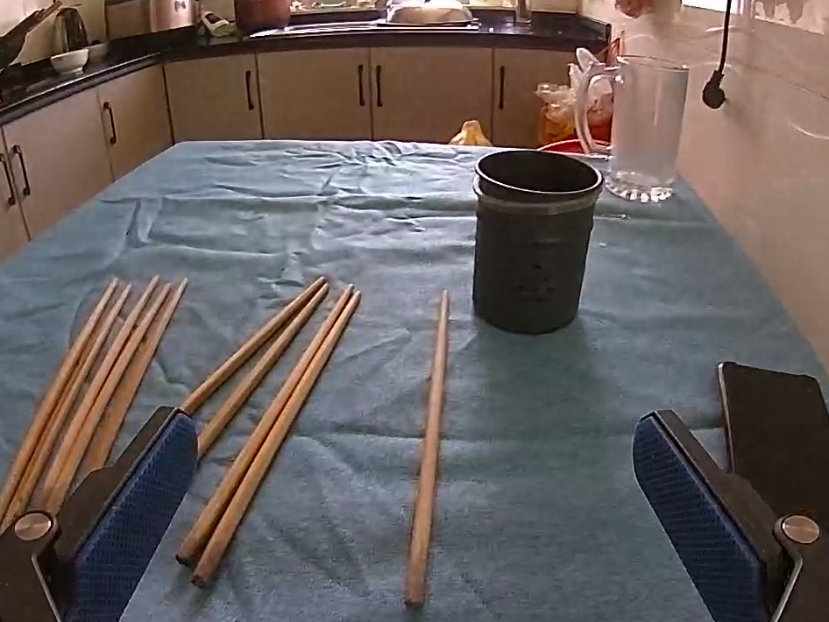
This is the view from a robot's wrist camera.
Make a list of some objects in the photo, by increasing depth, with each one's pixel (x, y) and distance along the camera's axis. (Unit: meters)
- wooden chopstick: [414, 590]; 0.183 m
- wooden chopstick: [215, 549]; 0.193 m
- wooden chopstick: [195, 540]; 0.196 m
- wooden chopstick: [59, 478]; 0.215 m
- wooden chopstick: [101, 446]; 0.241 m
- wooden chopstick: [53, 434]; 0.242 m
- dark gray cup: [534, 208]; 0.300 m
- clear glass mug: [642, 153]; 0.535 m

